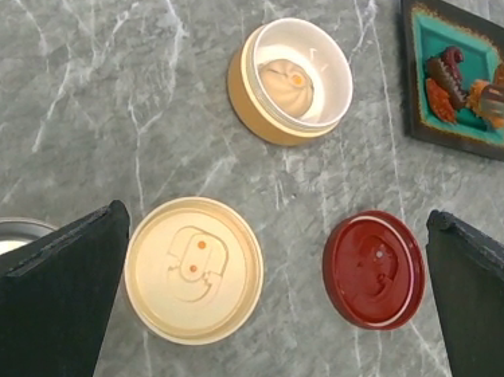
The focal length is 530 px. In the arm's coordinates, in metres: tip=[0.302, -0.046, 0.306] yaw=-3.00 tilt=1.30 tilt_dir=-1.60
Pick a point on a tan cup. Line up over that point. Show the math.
Tan cup: at (290, 39)
Going straight down, the gripper lands at: (86, 305)
Offset right in the image: about 0.145 m
Offset up in the image: about 0.257 m
Image right, in the arm's axes = (cos(yaw), sin(yaw)) = (cos(-3.00), sin(-3.00)) = (-0.990, -0.141)
Image up, in the arm's axes = (-sin(yaw), cos(yaw)) = (0.141, -0.990)
Move = offset right * image right + offset up * image up = 0.145 * (-0.990, -0.141) + 0.257 * (0.141, -0.990) = (-0.107, -0.275) m
New position = tip + move = (0.302, -0.046) + (-0.107, -0.275) = (0.195, -0.321) m
Length of the move = sqrt((-0.107)^2 + (-0.275)^2) = 0.295 m
Lined up before moving (within 0.02 m)? 0.295 >= 0.02, so no
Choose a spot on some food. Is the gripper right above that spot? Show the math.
Food: at (288, 83)
Going straight down, the gripper lands at: (86, 305)
Offset right in the image: about 0.139 m
Offset up in the image: about 0.203 m
Image right, in the arm's axes = (cos(yaw), sin(yaw)) = (cos(-3.00), sin(-3.00)) = (-0.990, -0.141)
Image up, in the arm's axes = (-sin(yaw), cos(yaw)) = (0.141, -0.990)
Move = offset right * image right + offset up * image up = 0.139 * (-0.990, -0.141) + 0.203 * (0.141, -0.990) = (-0.109, -0.221) m
New position = tip + move = (0.302, -0.046) + (-0.109, -0.221) = (0.193, -0.267) m
Length of the move = sqrt((-0.109)^2 + (-0.221)^2) = 0.246 m
Lined up (within 0.02 m)? 0.246 >= 0.02, so no
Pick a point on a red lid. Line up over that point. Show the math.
Red lid: at (374, 274)
Going straight down, the gripper lands at: (86, 305)
Offset right in the image: about 0.268 m
Offset up in the image: about 0.048 m
Image right, in the arm's axes = (cos(yaw), sin(yaw)) = (cos(-3.00), sin(-3.00)) = (-0.990, -0.141)
Image up, in the arm's axes = (-sin(yaw), cos(yaw)) = (0.141, -0.990)
Move = offset right * image right + offset up * image up = 0.268 * (-0.990, -0.141) + 0.048 * (0.141, -0.990) = (-0.259, -0.085) m
New position = tip + move = (0.302, -0.046) + (-0.259, -0.085) = (0.043, -0.131) m
Length of the move = sqrt((-0.259)^2 + (-0.085)^2) = 0.273 m
Lined up before moving (within 0.02 m)? 0.273 >= 0.02, so no
